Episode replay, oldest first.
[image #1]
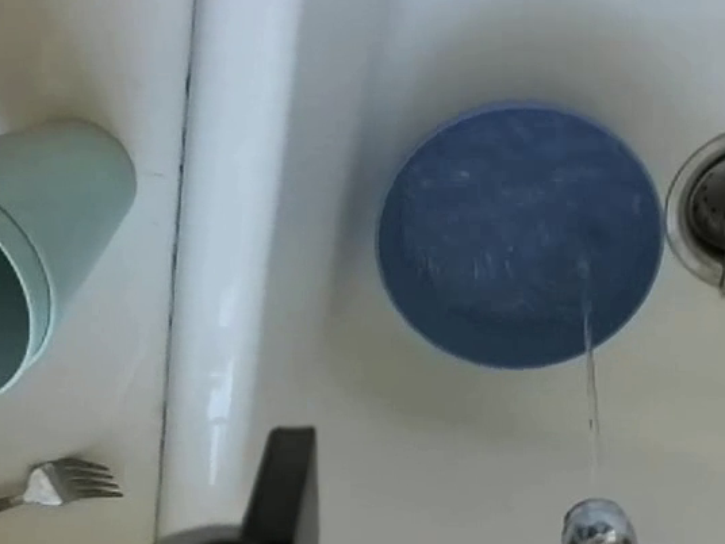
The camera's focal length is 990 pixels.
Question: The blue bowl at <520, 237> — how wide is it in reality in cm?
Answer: Around 16.9 cm

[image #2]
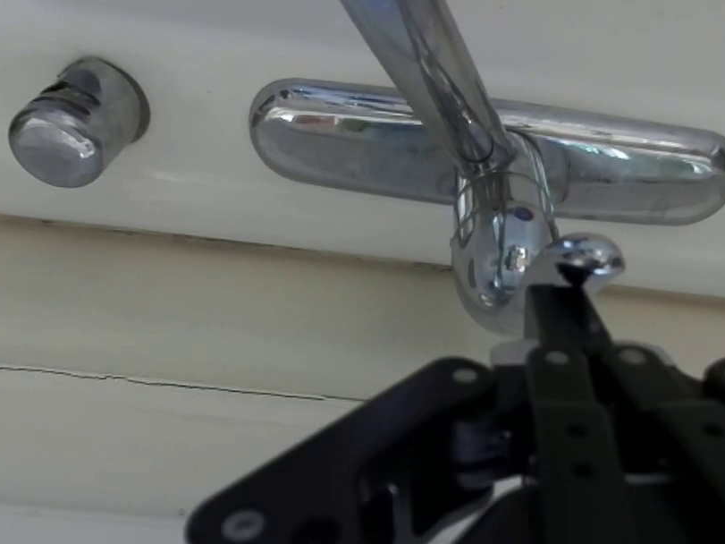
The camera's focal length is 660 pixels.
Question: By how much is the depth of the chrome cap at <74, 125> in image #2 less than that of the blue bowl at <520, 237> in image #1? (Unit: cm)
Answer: 29.7 cm

